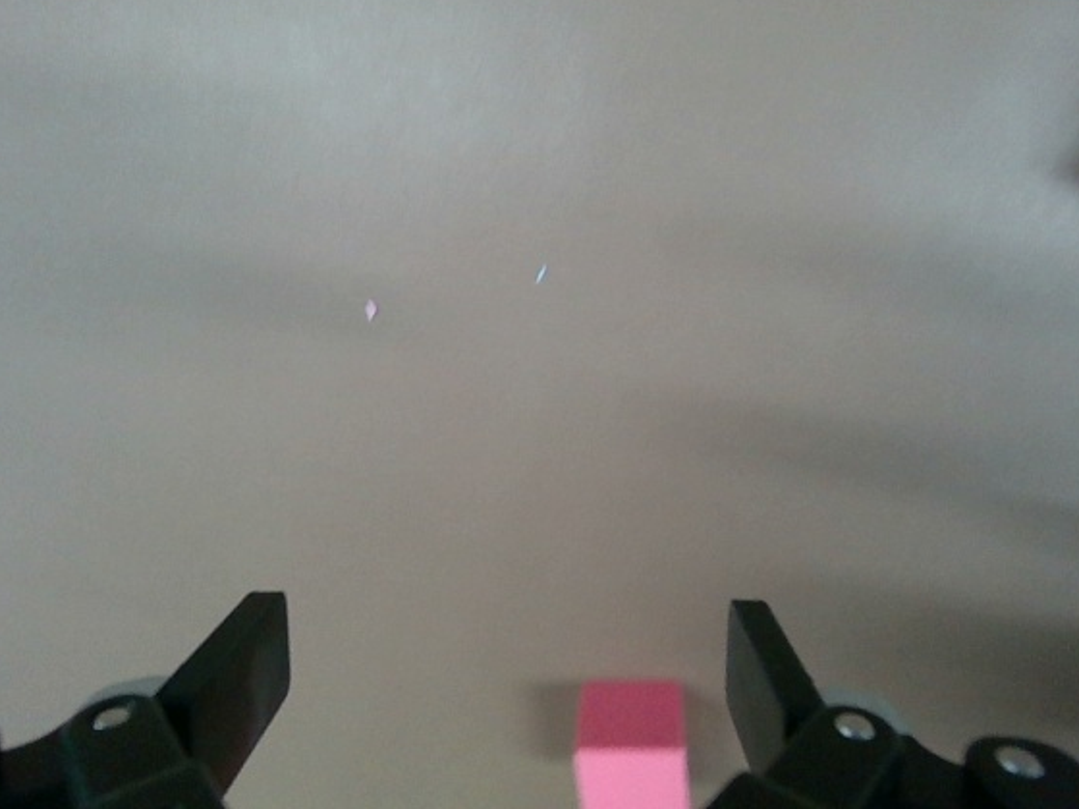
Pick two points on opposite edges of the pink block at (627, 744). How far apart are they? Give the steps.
Real size ≈ 6.1 cm
Endpoints: (576, 744), (686, 744)
Size in pixels = 686 - 576 = 110 px
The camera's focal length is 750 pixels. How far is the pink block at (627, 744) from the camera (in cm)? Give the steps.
Depth = focal length × real size / size in pixels = 750 × 6.1 / 110 = 41.6 cm
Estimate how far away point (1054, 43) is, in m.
0.349
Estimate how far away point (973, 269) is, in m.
0.380
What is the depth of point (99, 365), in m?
0.451
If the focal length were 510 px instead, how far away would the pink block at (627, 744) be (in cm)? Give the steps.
Depth = focal length × real size / size in pixels = 510 × 6.1 / 110 = 28.3 cm
